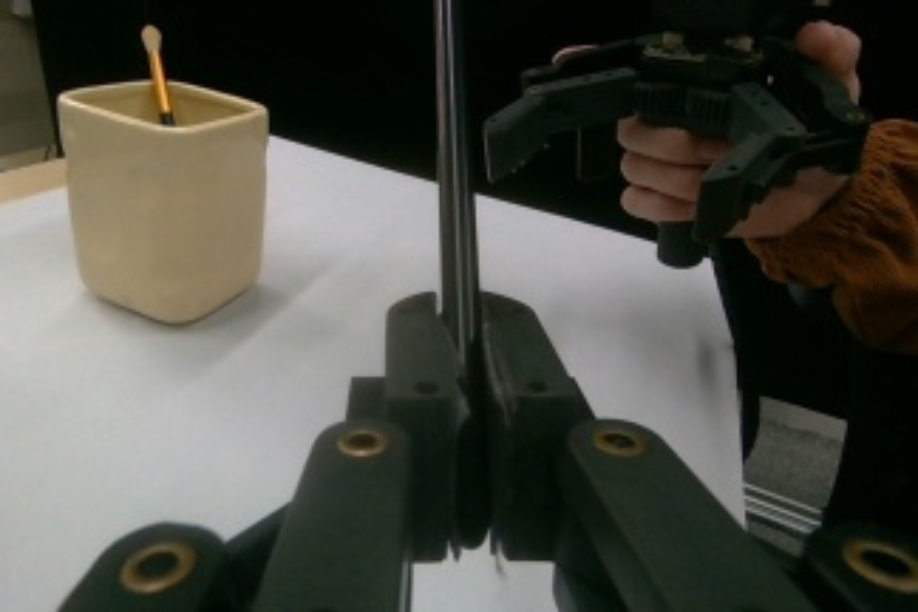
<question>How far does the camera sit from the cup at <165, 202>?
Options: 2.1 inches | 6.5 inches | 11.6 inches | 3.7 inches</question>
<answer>11.6 inches</answer>
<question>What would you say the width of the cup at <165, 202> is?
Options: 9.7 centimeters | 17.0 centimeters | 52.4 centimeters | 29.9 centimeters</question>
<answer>9.7 centimeters</answer>
